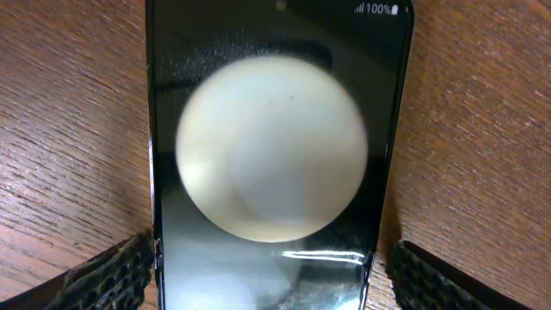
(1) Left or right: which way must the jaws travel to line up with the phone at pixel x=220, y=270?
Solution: Left.
